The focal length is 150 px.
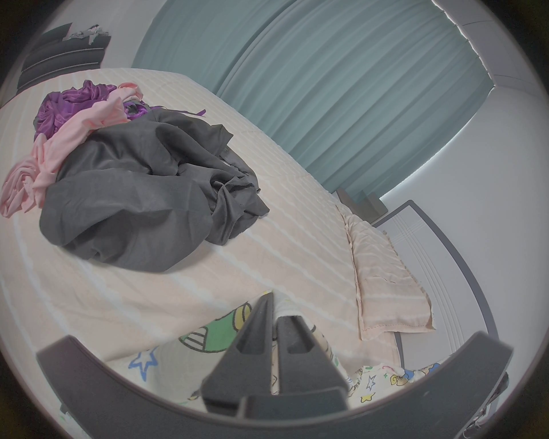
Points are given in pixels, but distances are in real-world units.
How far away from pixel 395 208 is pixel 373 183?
1.172ft

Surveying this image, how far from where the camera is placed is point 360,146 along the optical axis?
3.452 ft

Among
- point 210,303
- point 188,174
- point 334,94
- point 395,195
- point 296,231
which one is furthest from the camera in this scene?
point 395,195

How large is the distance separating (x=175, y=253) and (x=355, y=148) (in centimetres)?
137.7

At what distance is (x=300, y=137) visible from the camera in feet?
3.687

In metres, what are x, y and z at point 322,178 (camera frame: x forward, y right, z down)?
(1.293, 0.440, -0.375)

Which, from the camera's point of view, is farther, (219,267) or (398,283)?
(398,283)

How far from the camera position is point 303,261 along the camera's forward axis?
362 mm

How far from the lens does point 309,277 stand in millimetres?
341

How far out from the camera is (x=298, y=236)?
0.417 meters

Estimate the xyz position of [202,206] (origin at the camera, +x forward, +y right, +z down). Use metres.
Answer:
(0.163, -0.084, -0.016)

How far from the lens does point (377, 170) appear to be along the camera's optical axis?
3.814 ft

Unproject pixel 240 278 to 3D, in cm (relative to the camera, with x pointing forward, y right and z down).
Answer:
(23.1, -5.5, 9.7)

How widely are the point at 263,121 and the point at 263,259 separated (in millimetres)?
1226

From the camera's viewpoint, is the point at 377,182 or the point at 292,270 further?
the point at 377,182

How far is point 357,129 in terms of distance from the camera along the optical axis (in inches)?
38.72

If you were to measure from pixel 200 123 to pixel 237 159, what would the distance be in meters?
0.150

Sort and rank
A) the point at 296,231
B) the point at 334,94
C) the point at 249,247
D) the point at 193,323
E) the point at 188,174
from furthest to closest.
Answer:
1. the point at 334,94
2. the point at 296,231
3. the point at 249,247
4. the point at 188,174
5. the point at 193,323

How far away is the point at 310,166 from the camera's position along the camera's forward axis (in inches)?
49.15

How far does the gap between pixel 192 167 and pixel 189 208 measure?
0.124m

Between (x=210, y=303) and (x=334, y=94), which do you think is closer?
(x=210, y=303)

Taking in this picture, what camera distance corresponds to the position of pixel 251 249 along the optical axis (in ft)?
0.931

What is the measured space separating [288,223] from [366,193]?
4.263 ft
